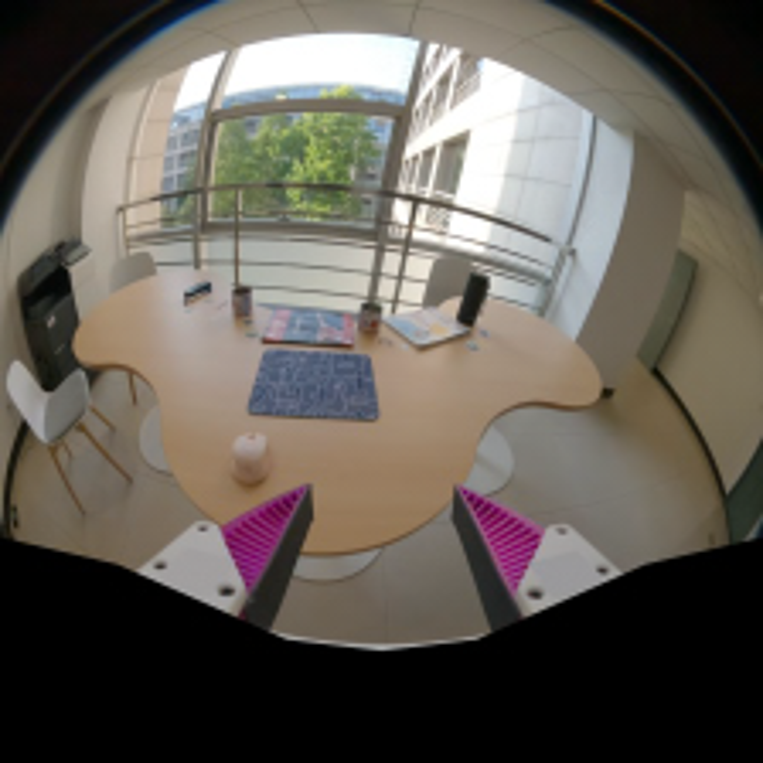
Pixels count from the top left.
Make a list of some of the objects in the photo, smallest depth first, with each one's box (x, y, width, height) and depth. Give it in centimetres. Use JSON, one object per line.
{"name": "pale pink round object", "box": [232, 433, 37, 51], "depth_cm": 48.9}
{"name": "dark blue patterned placemat", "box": [249, 351, 129, 68], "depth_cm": 70.6}
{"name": "dark cup", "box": [232, 286, 20, 31], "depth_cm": 88.1}
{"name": "colorful magazine", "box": [262, 307, 96, 40], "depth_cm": 90.9}
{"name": "dark cup", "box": [358, 303, 24, 27], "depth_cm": 91.8}
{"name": "colorful magazine", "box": [385, 307, 85, 40], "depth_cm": 102.8}
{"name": "white chair", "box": [422, 255, 92, 239], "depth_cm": 151.0}

